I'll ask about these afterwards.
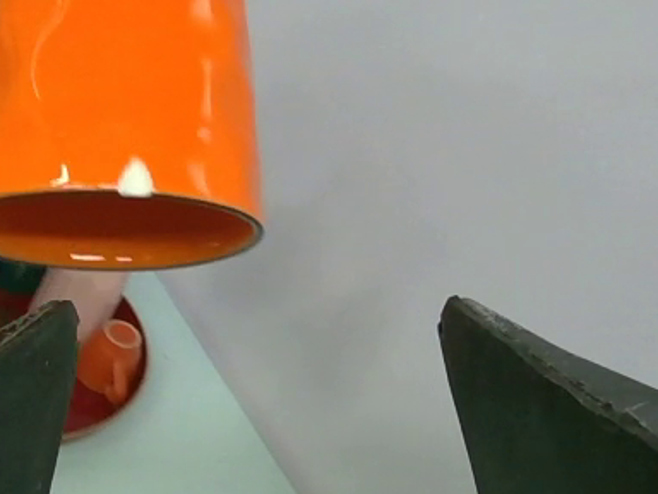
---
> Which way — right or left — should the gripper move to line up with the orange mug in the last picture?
left
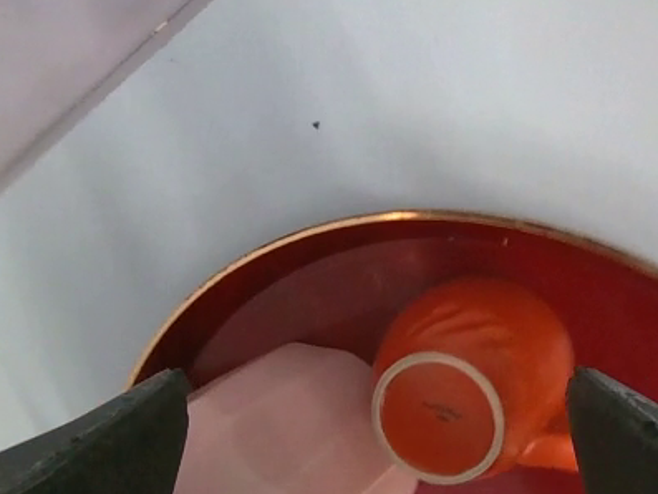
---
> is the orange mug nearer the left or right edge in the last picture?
right
